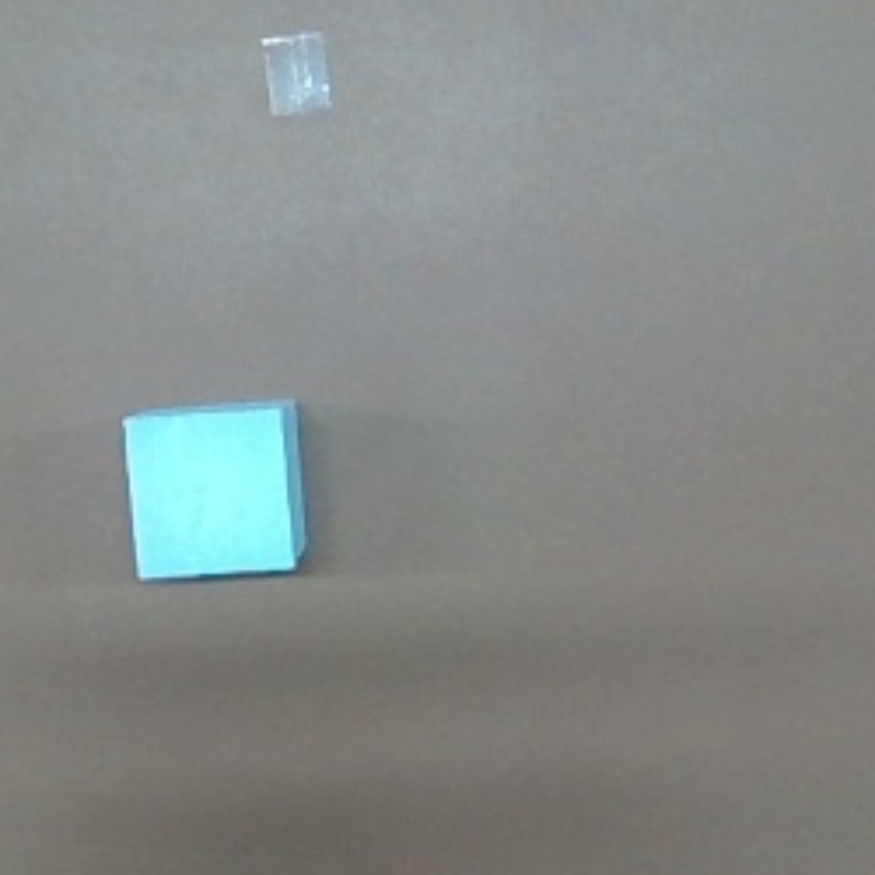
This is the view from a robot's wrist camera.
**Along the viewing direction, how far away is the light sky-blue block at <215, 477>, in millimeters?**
508 millimeters

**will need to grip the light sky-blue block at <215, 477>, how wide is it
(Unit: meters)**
0.065 meters

